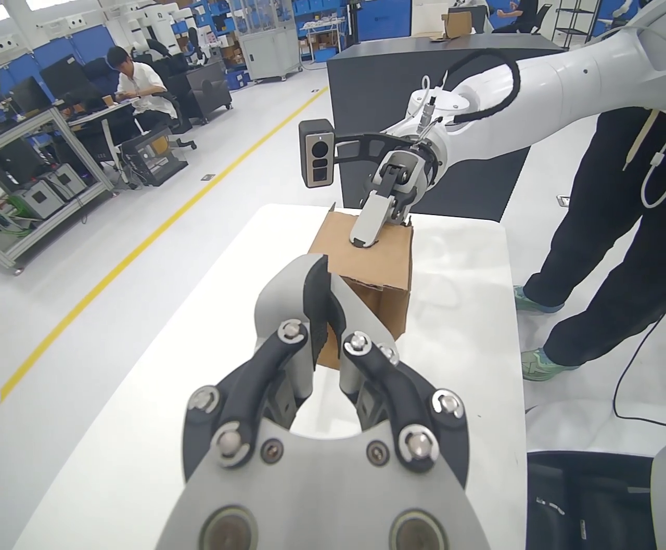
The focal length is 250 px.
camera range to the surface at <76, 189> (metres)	2.2
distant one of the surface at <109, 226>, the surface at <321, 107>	surface at <321, 107>
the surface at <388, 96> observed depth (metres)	0.9
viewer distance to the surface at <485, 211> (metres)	1.1
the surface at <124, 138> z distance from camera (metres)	2.5
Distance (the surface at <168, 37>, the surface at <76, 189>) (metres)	2.7
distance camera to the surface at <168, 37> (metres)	3.2
